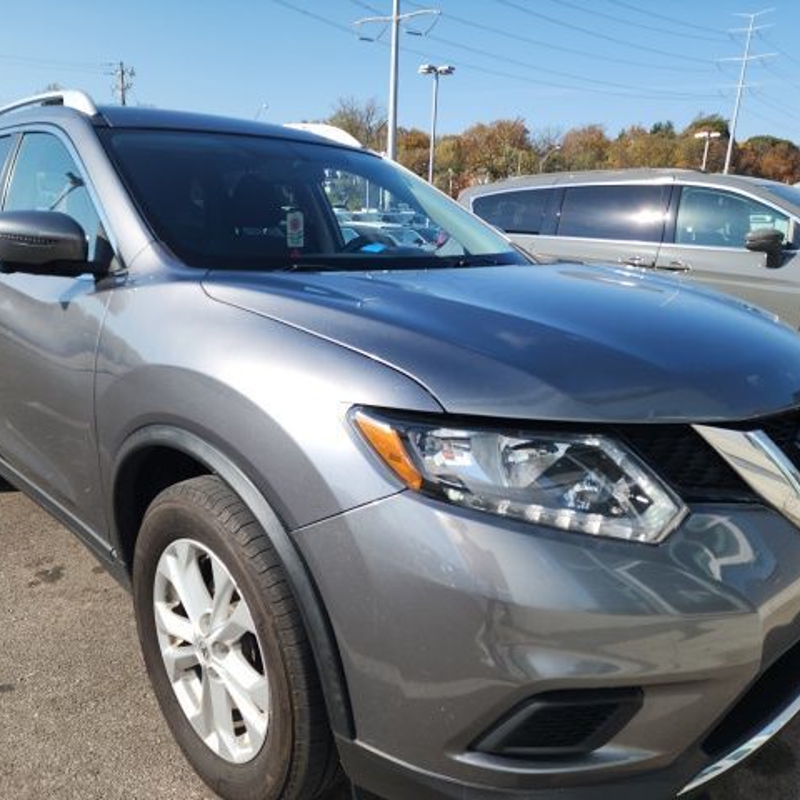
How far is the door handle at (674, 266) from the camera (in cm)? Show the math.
Endpoints: (656, 263), (690, 268)
True size ≈ 28.2 cm
Size in the image = √((690 - 656)² + (268 - 263)²) = 34 px
Focal length ≈ 780 px
Depth = focal length · true size / size in the image = 780 · 28.2 / 34 = 646.9 cm
